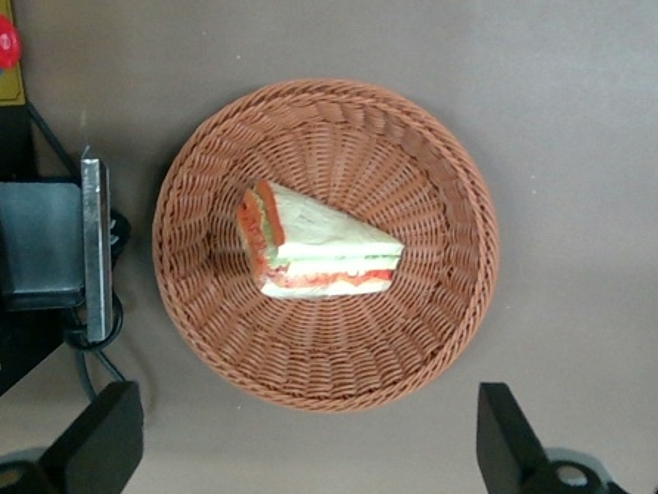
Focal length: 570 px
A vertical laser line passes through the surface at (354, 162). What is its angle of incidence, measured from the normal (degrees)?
6 degrees.
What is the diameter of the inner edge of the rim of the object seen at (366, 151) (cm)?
27 centimeters.
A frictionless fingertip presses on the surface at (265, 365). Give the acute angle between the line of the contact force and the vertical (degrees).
56 degrees.
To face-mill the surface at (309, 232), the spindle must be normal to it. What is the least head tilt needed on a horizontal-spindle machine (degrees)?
12 degrees.
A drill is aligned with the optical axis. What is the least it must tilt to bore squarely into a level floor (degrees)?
17 degrees.
